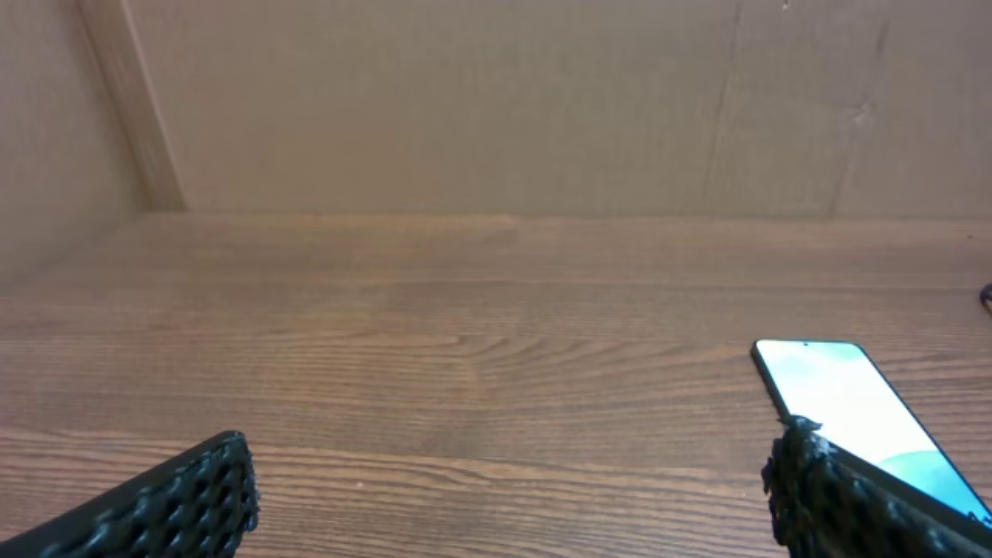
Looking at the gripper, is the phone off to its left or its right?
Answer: Looks like right.
